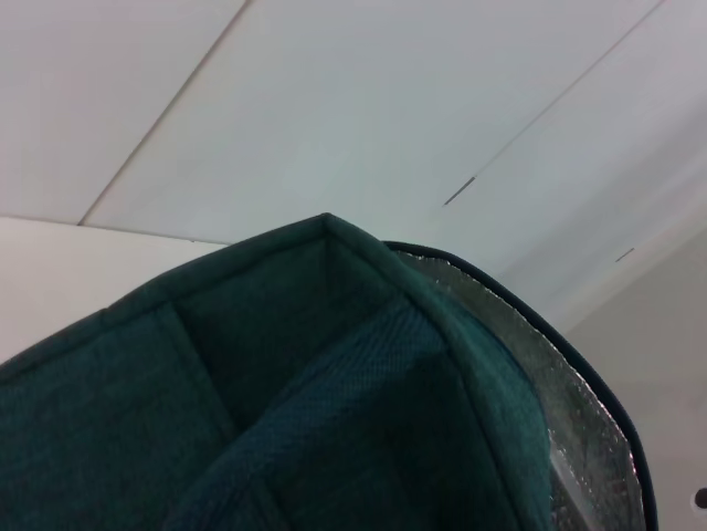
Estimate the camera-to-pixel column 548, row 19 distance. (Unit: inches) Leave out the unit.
20.1

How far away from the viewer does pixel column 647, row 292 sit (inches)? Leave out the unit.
61.7

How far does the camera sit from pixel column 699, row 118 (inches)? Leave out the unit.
34.1

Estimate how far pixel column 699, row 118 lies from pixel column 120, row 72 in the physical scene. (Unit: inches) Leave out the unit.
30.1

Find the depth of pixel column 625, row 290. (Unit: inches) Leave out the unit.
62.6

